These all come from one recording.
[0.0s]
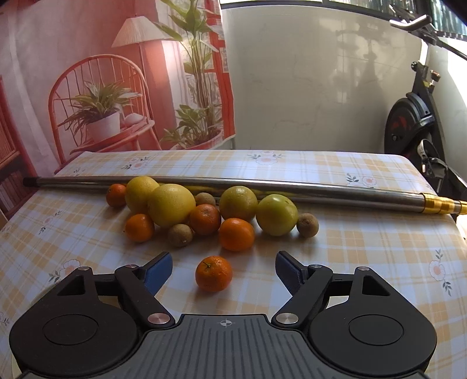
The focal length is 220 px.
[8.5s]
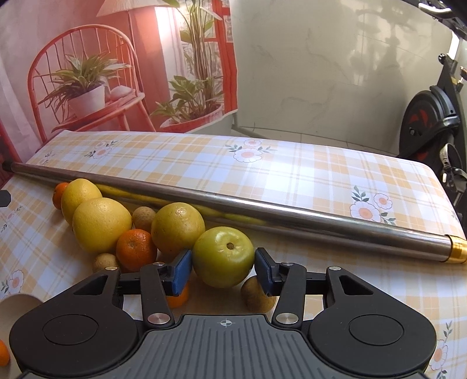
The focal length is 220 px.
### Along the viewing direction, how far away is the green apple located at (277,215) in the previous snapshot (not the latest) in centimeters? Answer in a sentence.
In camera coordinates, the green apple located at (277,215) in the previous snapshot (not the latest) has a depth of 22.3 centimetres.

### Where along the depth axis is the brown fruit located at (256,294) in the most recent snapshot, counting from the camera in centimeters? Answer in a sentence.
The brown fruit located at (256,294) in the most recent snapshot appears at a camera distance of 13.5 centimetres.

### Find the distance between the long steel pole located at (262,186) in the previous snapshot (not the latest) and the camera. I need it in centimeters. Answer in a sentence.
The camera depth at the long steel pole located at (262,186) in the previous snapshot (not the latest) is 27.9 centimetres.

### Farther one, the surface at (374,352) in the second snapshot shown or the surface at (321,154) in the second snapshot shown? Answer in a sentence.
From the camera's viewpoint, the farther of the surface at (374,352) in the second snapshot shown and the surface at (321,154) in the second snapshot shown is the surface at (321,154) in the second snapshot shown.

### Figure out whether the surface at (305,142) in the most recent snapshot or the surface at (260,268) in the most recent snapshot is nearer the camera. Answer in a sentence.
The surface at (260,268) in the most recent snapshot and the surface at (305,142) in the most recent snapshot differ in depth, and the closer of them is the surface at (260,268) in the most recent snapshot.

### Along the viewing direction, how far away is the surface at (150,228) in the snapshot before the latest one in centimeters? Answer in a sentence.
The surface at (150,228) in the snapshot before the latest one lies at roughly 25.6 centimetres from the camera.

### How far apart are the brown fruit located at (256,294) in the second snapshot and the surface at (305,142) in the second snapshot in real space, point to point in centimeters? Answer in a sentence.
distance from the brown fruit located at (256,294) in the second snapshot to the surface at (305,142) in the second snapshot is roughly 119.5 centimetres

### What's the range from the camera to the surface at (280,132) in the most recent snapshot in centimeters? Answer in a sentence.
The surface at (280,132) in the most recent snapshot appears at a camera distance of 123.5 centimetres.

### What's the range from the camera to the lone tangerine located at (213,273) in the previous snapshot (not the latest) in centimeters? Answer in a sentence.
The lone tangerine located at (213,273) in the previous snapshot (not the latest) sits 18.4 centimetres from the camera.

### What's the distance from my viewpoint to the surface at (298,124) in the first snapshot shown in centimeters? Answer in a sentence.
The estimated depth of the surface at (298,124) in the first snapshot shown from the camera is 123.8 centimetres.

